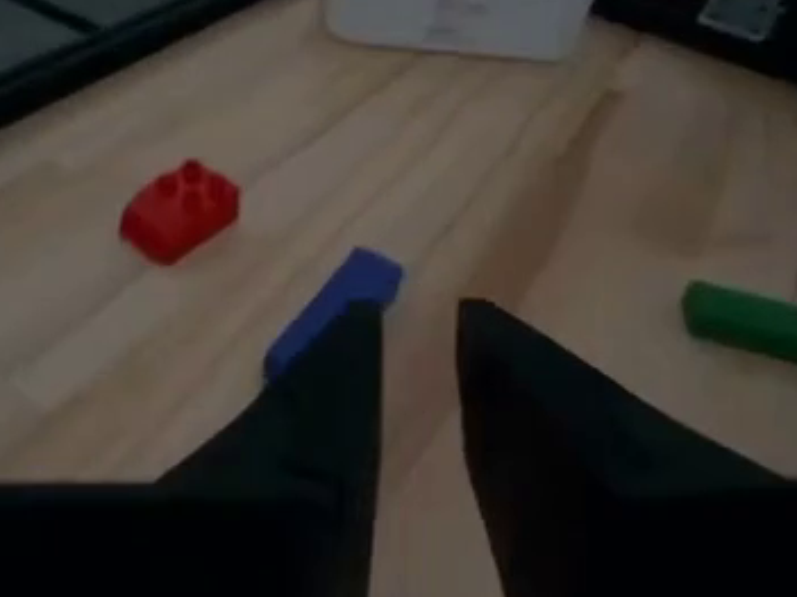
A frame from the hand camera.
By how much should the gripper move forward to bring its tips level with the red block located at (x=180, y=209)? Answer: 8 inches
By how much should the gripper move forward to bring its tips level with the green block located at (x=741, y=318)? Answer: 8 inches
Does the direction the gripper faces take it within 2 inches of the red block located at (x=180, y=209)? Answer: Nope
Does the end effector need a leftward or rightward shift to align with the green block located at (x=741, y=318)? Answer: Right
